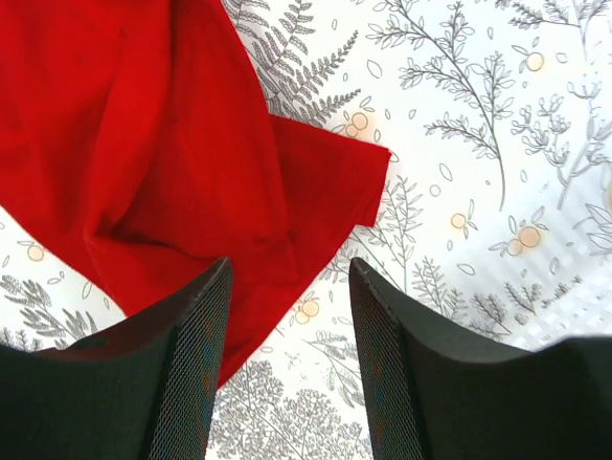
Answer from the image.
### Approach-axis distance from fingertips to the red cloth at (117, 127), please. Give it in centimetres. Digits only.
7.3

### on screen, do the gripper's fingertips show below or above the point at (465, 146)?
below

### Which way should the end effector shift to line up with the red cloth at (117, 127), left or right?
left

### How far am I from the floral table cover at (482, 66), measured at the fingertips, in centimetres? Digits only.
14.8

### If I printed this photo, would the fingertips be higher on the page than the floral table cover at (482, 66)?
no

